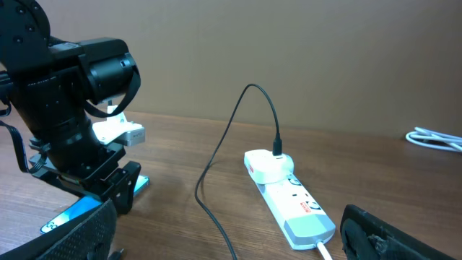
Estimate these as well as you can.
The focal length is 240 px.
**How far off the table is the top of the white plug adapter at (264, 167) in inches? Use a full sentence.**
The top of the white plug adapter at (264, 167) is 2.1 in above the table.

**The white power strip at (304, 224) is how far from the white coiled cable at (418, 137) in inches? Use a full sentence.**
The distance of the white coiled cable at (418, 137) from the white power strip at (304, 224) is about 17.6 in.

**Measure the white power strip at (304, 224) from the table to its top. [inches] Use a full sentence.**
The white power strip at (304, 224) stands 2.1 in high.

